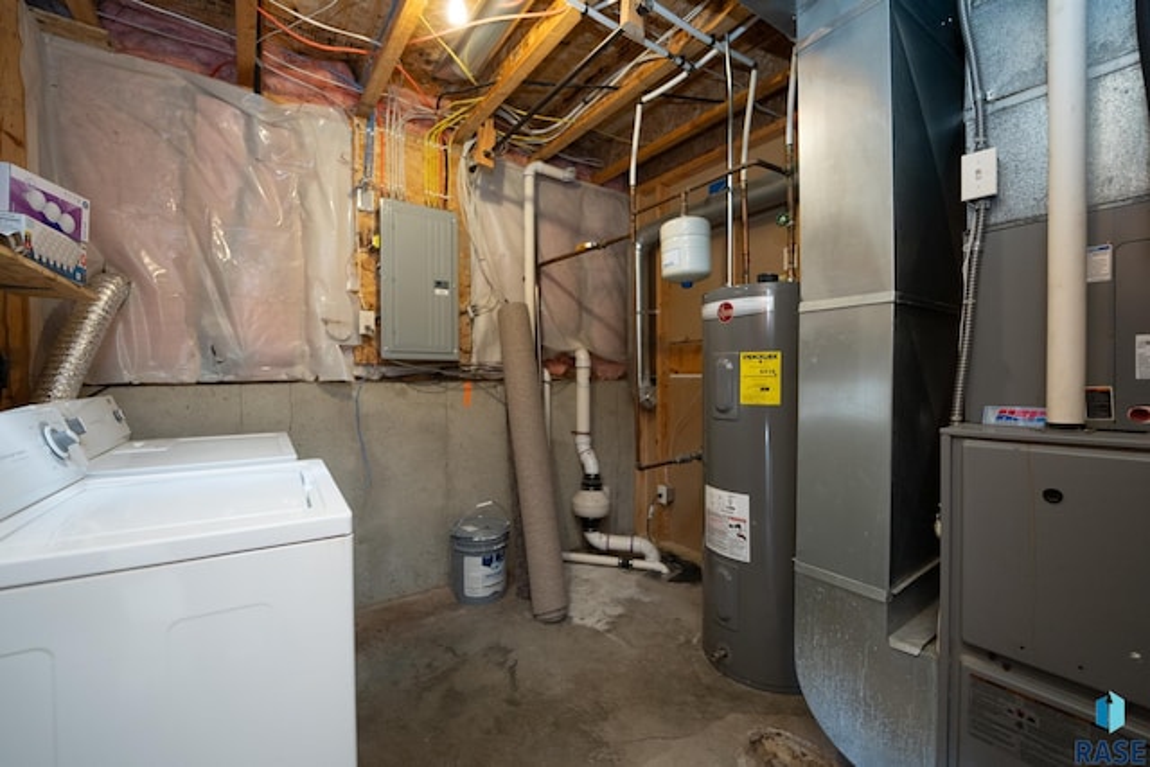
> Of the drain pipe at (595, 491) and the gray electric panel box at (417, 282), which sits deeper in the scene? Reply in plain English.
That's the drain pipe.
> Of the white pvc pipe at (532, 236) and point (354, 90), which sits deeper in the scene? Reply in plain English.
That's the white pvc pipe at (532, 236).
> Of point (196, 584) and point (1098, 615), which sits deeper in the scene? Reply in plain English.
That's point (1098, 615).
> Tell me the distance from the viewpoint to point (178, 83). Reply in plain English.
About 222cm from the camera.
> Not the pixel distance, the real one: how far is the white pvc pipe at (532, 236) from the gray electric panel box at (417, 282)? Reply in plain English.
~70cm
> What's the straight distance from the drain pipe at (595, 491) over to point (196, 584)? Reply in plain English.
It's about 218cm.
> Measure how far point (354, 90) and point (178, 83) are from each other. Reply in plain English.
66cm or so.
